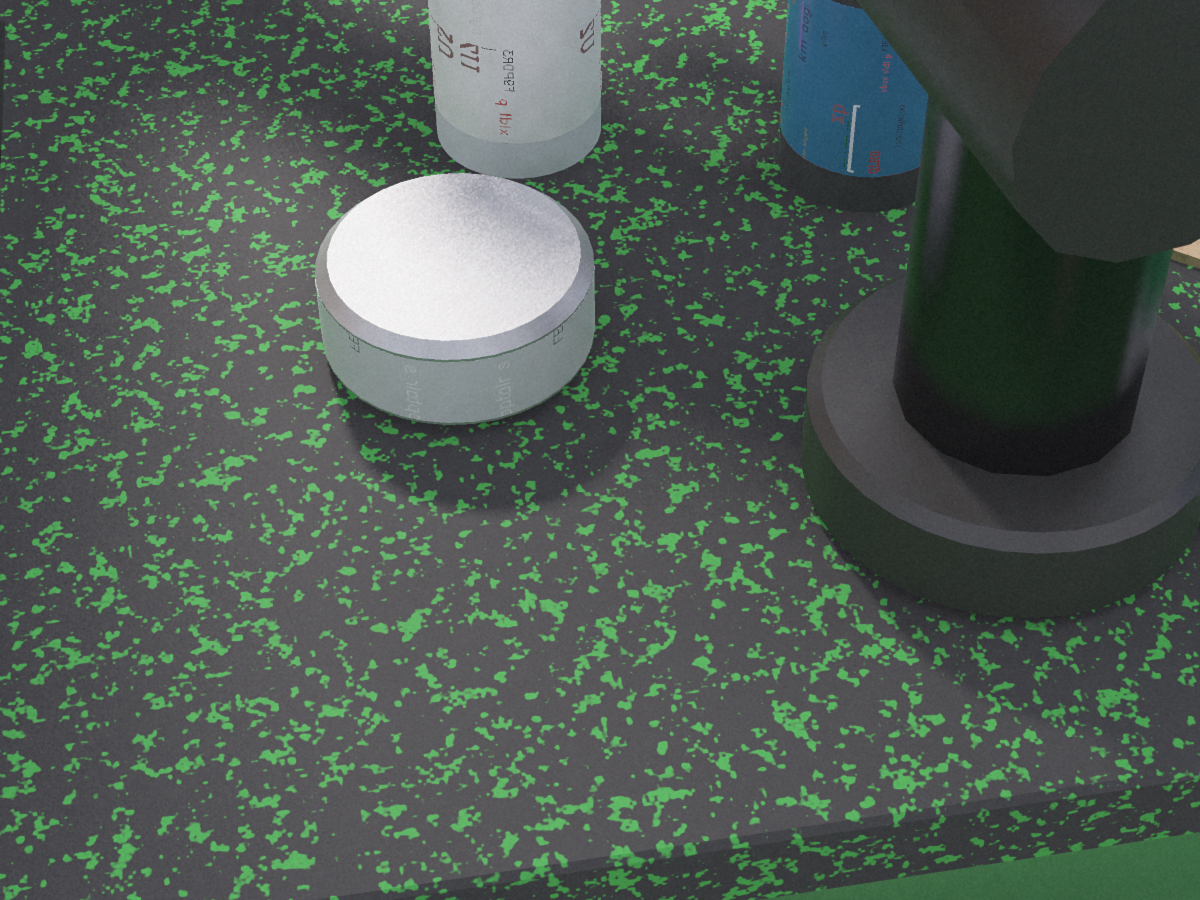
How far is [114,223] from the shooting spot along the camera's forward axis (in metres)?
0.754

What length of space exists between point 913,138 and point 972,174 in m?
0.178

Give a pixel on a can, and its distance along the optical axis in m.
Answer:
(456, 298), 0.675 m

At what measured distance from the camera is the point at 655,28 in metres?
0.829

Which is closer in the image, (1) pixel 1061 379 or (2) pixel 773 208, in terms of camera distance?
(1) pixel 1061 379

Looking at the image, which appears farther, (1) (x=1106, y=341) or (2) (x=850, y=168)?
(2) (x=850, y=168)

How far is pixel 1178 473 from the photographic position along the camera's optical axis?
625 millimetres

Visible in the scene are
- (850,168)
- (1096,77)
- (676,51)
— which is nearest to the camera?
(1096,77)

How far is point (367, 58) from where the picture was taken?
0.817m

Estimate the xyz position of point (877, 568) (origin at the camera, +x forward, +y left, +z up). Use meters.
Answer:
(0.639, -0.078, -0.033)

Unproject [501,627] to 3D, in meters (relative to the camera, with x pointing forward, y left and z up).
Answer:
(0.633, 0.027, -0.049)

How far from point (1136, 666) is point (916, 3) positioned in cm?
19.8

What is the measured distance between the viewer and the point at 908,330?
0.625 m

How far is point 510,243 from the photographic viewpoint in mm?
693

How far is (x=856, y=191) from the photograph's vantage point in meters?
0.750

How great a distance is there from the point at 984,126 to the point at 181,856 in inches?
10.66

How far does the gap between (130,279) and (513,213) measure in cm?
13.0

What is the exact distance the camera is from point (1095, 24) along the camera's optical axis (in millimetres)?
491
